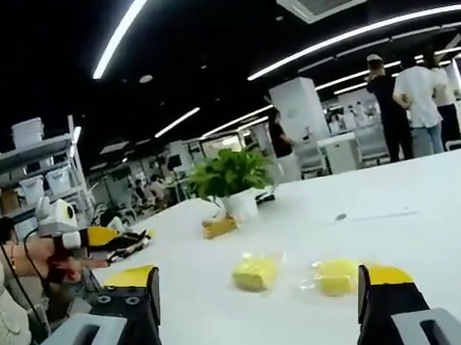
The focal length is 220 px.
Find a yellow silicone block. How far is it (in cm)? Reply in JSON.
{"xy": [255, 274], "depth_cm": 42.8}
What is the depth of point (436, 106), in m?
1.772
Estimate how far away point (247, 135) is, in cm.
561.8
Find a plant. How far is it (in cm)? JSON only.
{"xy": [234, 171], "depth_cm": 89.5}
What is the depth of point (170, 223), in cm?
130.9
